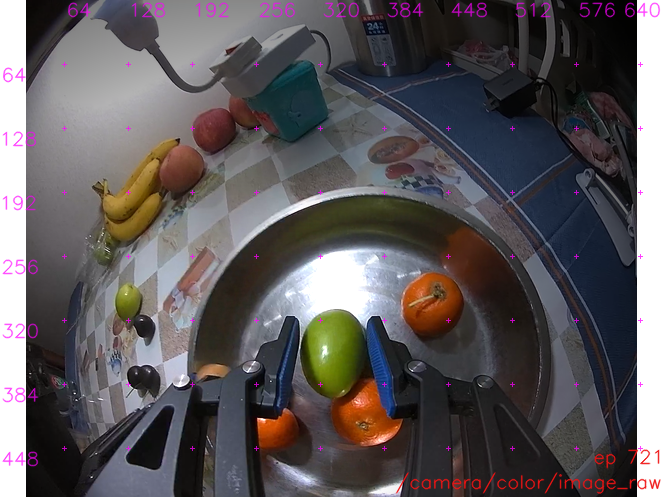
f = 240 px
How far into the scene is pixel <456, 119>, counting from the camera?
~0.203 m
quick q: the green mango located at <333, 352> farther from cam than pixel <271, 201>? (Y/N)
N
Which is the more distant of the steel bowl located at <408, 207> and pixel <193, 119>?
pixel <193, 119>
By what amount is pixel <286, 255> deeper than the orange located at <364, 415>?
~0.079 m
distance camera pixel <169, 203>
~0.310 m
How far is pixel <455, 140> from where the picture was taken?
~0.190 m
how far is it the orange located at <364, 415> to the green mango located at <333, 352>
~0.037 m
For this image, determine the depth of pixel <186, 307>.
~0.206 m
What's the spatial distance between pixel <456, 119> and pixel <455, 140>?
~0.044 m
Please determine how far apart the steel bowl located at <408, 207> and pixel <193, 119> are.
~0.420 m
